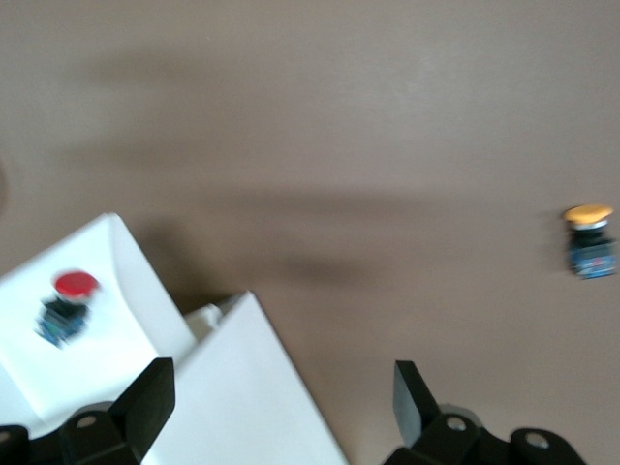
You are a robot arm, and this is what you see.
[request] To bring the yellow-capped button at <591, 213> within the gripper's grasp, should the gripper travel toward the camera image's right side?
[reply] yes
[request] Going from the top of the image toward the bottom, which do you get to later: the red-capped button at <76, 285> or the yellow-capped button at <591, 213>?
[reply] the red-capped button
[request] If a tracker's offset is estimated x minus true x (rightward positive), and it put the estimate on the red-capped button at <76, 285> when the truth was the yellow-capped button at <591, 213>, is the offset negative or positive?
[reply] negative
